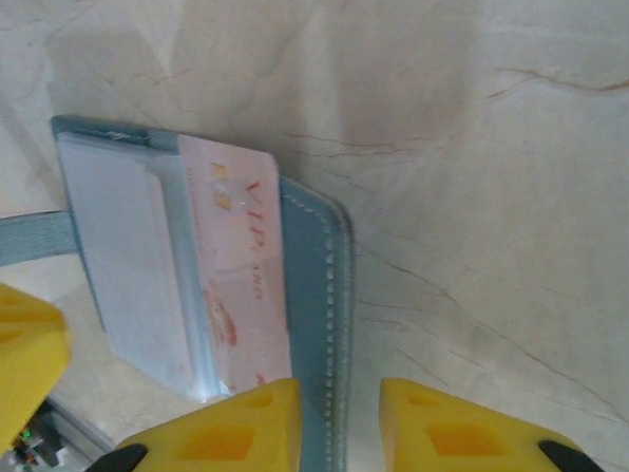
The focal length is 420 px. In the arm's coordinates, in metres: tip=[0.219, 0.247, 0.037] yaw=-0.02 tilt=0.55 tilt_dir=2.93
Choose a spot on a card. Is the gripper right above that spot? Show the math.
Card: pixel (248, 274)
Going straight down, the gripper lands at: (390, 339)
Error right in the picture: about -0.038 m
Error up in the picture: about 0.016 m
Picture right, in the arm's axes = (cos(yaw), sin(yaw)) = (cos(-0.02), sin(-0.02)) = (1.000, -0.020)
Picture up, in the arm's axes = (-sin(yaw), cos(yaw)) = (0.020, 1.000)
Move = error right * picture right + error up * picture up = -0.038 * (1.000, -0.020) + 0.016 * (0.020, 1.000) = (-0.038, 0.017) m
Goal = tip + move = (0.219, 0.247) + (-0.038, 0.017) = (0.181, 0.264) m
Distance to move = sqrt((-0.038)^2 + 0.017^2) = 0.042 m
Lined up (within 0.02 m)? 0.042 >= 0.02, so no
